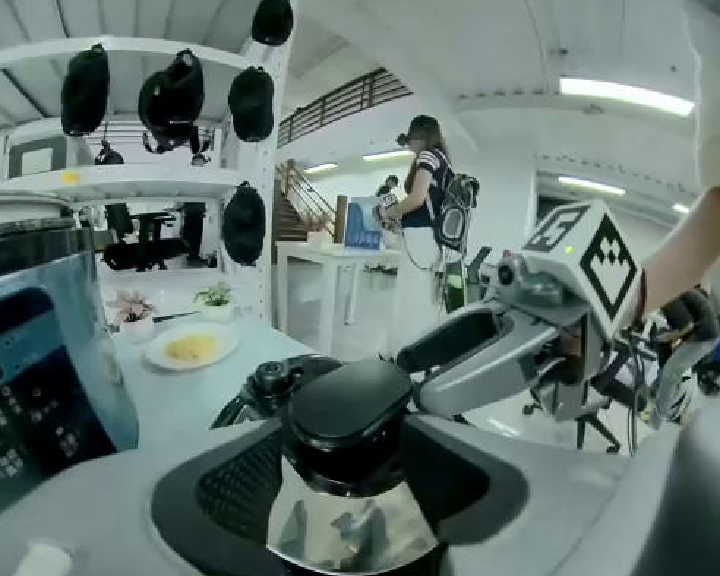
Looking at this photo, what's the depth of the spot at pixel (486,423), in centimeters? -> 105.1
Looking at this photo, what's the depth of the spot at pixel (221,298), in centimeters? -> 39.6
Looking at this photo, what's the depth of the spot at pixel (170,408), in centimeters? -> 17.9
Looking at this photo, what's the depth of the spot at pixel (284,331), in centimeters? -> 160.2
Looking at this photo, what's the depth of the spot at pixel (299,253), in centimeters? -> 128.7
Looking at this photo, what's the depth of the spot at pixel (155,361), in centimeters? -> 23.6
